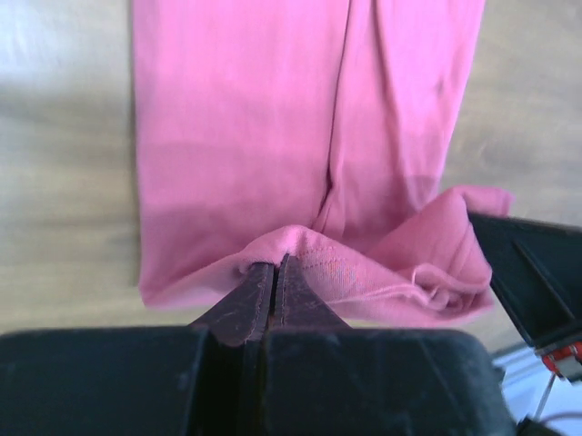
The z-distance from the camera to point column 411, row 211 is two hundred eighty-eight millimetres.
The z-distance from the camera to point column 333, row 121 is two hundred thirty-six millimetres.
Comparing point column 536, row 362 and point column 326, row 358, the more distant object is point column 536, row 362.
Of point column 364, row 244 and point column 495, row 282, the lower depth value goes to point column 495, row 282.
